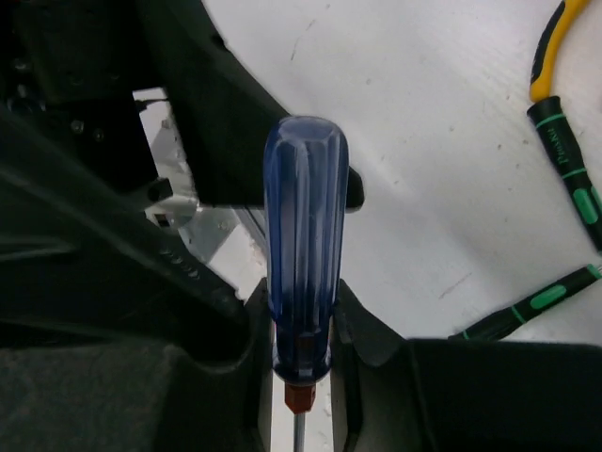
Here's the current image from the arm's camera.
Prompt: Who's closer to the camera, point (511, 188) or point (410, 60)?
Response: point (511, 188)

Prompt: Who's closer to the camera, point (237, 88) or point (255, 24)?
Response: point (237, 88)

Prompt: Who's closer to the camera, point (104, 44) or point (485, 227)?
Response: point (104, 44)

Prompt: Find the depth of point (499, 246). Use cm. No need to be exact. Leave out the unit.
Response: 25

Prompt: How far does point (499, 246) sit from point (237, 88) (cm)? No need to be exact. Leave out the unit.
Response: 20

